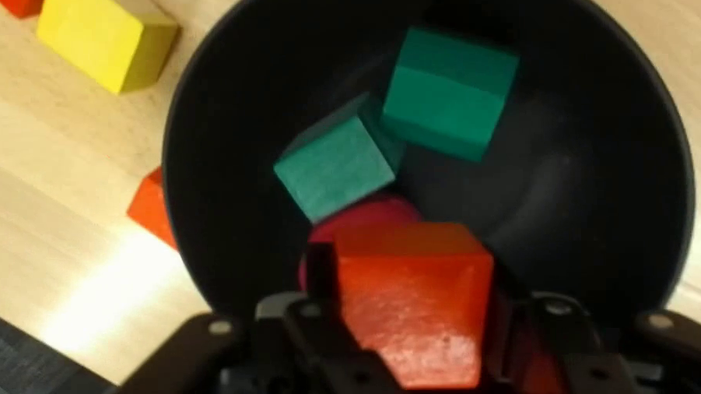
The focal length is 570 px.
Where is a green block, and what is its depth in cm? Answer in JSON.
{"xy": [453, 75], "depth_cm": 18.2}
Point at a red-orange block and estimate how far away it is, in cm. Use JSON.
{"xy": [416, 268], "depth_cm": 14.4}
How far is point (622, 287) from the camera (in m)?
0.19
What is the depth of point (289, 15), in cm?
17.9
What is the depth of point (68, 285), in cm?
35.1
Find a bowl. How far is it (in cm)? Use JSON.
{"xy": [575, 195], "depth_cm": 21.4}
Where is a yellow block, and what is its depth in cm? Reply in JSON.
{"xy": [105, 26], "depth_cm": 21.5}
